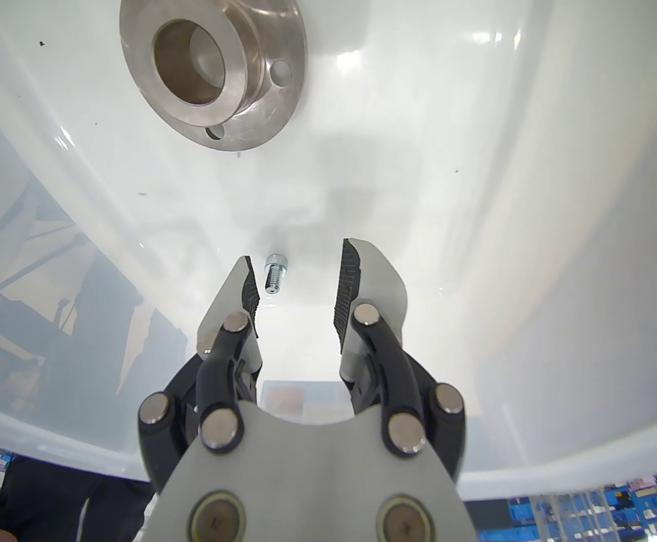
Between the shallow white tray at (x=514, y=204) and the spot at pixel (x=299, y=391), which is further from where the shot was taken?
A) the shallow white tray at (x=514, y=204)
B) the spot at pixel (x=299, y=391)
B) the spot at pixel (x=299, y=391)
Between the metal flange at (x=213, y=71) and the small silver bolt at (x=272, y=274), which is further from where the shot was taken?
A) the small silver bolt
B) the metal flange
A) the small silver bolt
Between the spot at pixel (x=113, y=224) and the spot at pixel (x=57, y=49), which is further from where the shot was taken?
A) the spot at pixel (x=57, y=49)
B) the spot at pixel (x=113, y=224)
B) the spot at pixel (x=113, y=224)
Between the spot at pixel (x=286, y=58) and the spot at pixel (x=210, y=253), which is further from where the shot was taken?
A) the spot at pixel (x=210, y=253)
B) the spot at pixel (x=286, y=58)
A) the spot at pixel (x=210, y=253)
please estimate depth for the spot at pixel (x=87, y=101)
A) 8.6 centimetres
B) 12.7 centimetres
A) 8.6 centimetres
